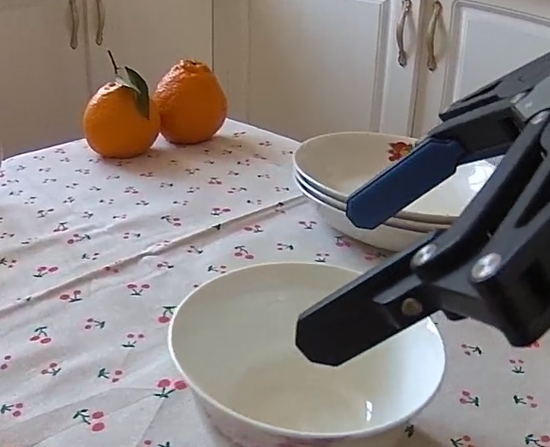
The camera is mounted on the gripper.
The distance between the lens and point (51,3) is 114.0 centimetres.
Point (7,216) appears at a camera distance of 43.3 centimetres.
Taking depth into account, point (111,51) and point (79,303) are 111.1 centimetres apart.
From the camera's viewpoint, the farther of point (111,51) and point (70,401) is point (111,51).
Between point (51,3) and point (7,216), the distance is 90.8 centimetres.
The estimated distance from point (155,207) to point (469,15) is 79.6 centimetres.
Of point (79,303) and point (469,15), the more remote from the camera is point (469,15).
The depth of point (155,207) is 44.9 centimetres.
